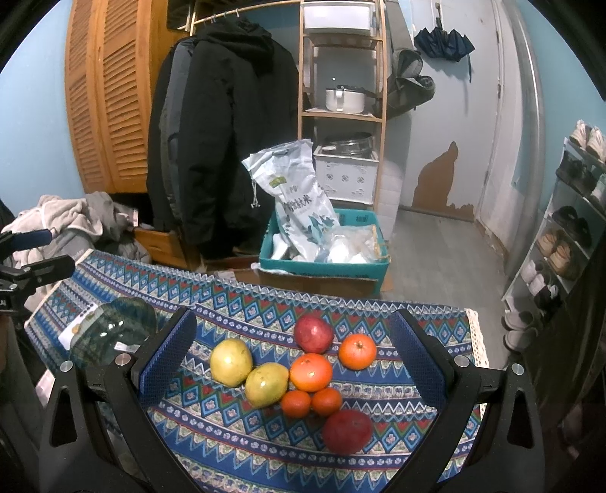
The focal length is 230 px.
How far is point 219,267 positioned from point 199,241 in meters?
0.25

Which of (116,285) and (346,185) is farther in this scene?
(346,185)

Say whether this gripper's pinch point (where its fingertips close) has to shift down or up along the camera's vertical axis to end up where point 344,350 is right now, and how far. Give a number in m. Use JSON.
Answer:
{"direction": "down", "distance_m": 0.133}

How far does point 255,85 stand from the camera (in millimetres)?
602

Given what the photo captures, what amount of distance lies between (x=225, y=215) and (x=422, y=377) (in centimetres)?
78.4

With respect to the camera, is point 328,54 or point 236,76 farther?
point 328,54

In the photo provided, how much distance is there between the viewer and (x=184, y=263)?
1.02 m

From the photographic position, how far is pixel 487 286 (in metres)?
0.93

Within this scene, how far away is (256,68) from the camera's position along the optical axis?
63.4 cm

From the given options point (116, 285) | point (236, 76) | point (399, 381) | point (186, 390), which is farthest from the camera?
point (236, 76)

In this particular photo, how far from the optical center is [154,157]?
657 millimetres

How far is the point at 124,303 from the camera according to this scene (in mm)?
422

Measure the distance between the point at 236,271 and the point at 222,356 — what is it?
0.55 meters

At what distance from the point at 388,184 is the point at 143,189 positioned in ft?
3.71

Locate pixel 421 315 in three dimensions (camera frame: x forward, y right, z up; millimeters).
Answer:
(407, 260, -142)

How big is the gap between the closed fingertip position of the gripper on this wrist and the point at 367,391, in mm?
304

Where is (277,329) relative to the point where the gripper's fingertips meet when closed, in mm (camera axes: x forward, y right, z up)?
(293, -30, -123)

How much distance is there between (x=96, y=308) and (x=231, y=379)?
0.45 metres

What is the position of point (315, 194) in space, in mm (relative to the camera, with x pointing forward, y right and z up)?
(724, 69, 160)

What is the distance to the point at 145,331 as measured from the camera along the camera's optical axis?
1.262 feet

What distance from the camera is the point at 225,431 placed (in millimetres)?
258

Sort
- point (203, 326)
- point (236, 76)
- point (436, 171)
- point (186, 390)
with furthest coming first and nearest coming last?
1. point (436, 171)
2. point (236, 76)
3. point (203, 326)
4. point (186, 390)

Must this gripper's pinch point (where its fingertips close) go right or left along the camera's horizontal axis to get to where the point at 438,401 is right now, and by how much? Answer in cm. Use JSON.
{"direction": "right", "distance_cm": 5.1}

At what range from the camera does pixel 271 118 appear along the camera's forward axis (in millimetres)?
683

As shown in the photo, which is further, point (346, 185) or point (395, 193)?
point (395, 193)

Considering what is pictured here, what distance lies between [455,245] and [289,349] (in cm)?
135.0

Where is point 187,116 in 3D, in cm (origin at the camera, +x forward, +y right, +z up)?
(55.3, -30.7, 37.3)
